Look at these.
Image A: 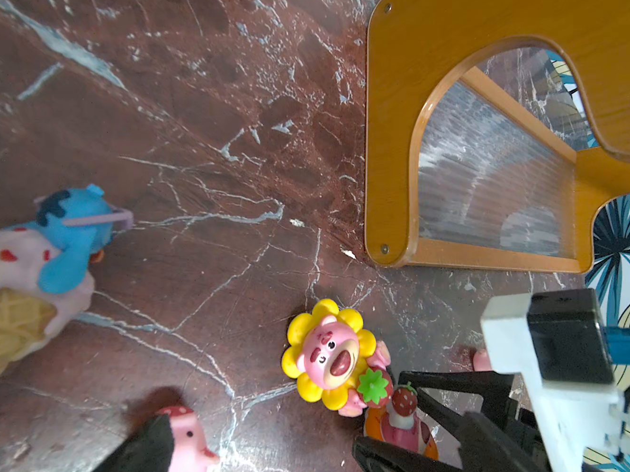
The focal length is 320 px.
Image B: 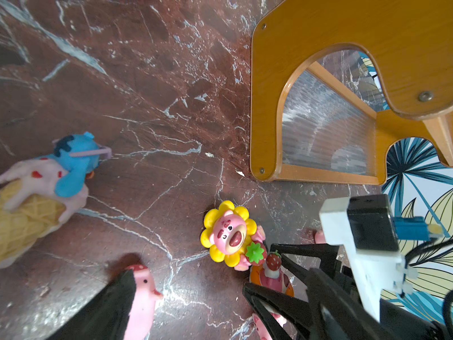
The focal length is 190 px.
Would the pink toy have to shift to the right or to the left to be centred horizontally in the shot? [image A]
right
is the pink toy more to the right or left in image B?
left
